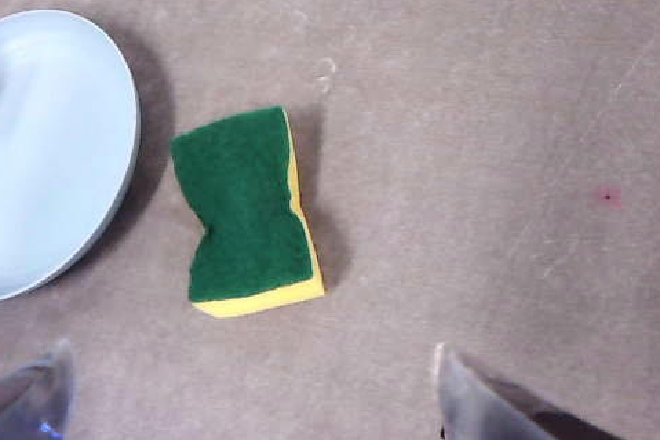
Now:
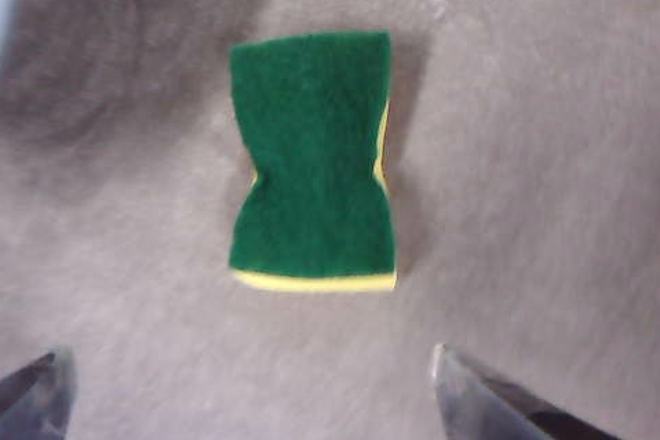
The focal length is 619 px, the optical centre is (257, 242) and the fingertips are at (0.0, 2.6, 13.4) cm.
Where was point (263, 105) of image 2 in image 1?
[198, 175]
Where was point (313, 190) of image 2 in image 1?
[242, 227]
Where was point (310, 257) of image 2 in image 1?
[247, 277]
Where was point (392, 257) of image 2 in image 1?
[309, 265]
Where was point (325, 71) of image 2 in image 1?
[239, 140]
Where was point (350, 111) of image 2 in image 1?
[263, 166]
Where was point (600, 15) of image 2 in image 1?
[442, 65]
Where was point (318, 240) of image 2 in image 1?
[251, 263]
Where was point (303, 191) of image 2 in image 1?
[236, 230]
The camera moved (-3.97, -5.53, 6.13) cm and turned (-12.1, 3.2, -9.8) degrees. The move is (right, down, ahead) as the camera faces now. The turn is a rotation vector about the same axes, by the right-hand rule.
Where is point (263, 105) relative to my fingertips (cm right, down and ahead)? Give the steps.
In image 1: (198, 175)
Lens distortion: small
Corrected for the turn = (198, 175) rotated by (12.1, -3.2, 9.8) degrees = (184, 24)
Shift in y = 24 - 105 = -81 px
Pixels from centre = 24 - 242 = -218 px
Depth = (focal length × move down - pixels from centre × move ahead) / shift = (619 × (-5.53) - (-218) × 6.13) / (-81) = (-3423.07 - (-1336.34)) / (-81) = -2086.73 / (-81) = 25.8 cm
Right of the camera = (x - centre x) × depth / focal length = (263 - 257) × 25.8 / 619 = 0.3 cm
Down from the camera = (y - centre y) × depth / focal length = (105 - 242) × 25.8 / 619 = -5.7 cm
Offset = (right, down, depth) - fingertips = (0.3, -5.7, 25.8) - (0.0, 2.6, 13.4) = (0.3, -8.3, 12.4) cm
If I closed now, would that point be between the fingertips? no
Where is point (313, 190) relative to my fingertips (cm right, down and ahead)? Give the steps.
In image 1: (242, 227)
Lens distortion: small
Corrected for the turn = (242, 227) rotated by (12.1, -3.2, 9.8) degrees = (221, 88)
Shift in y = 88 - 190 = -102 px
Pixels from centre = 88 - 242 = -154 px
Depth = (focal length × move down - pixels from centre × move ahead) / shift = (619 × (-5.53) - (-154) × 6.13) / (-102) = (-3423.07 - (-944.02)) / (-102) = -2479.05 / (-102) = 24.3 cm
Right of the camera = (x - centre x) × depth / focal length = (313 - 257) × 24.3 / 619 = 2.2 cm
Down from the camera = (y - centre y) × depth / focal length = (190 - 242) × 24.3 / 619 = -2.0 cm
Offset = (right, down, depth) - fingertips = (2.2, -2.0, 24.3) - (0.0, 2.6, 13.4) = (2.2, -4.6, 10.9) cm
If I closed now, would that point be between the fingertips? no
